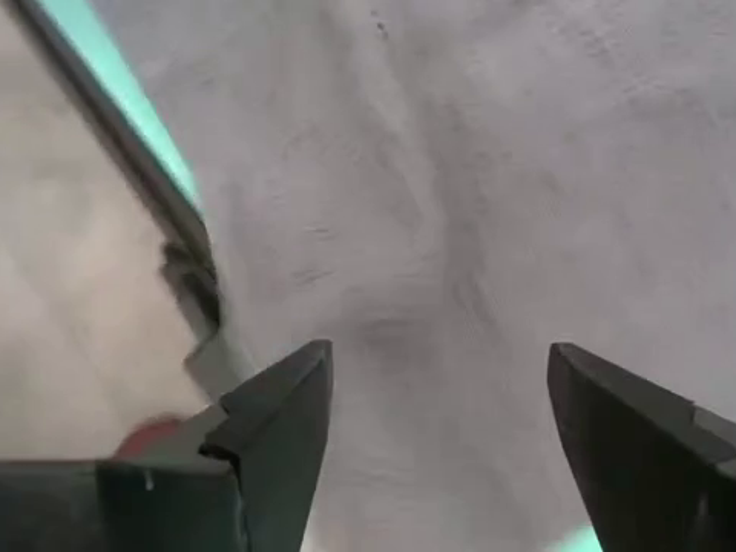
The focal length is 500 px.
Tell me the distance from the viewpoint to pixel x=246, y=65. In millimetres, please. Roughly 276 mm.
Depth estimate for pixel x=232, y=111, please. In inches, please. Depth: 10.7 in.
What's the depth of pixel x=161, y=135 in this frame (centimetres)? Close to 26.9 cm.
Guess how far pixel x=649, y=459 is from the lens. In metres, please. Depth: 0.069 m.
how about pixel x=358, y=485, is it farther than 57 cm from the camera no
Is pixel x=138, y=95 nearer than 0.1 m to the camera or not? no
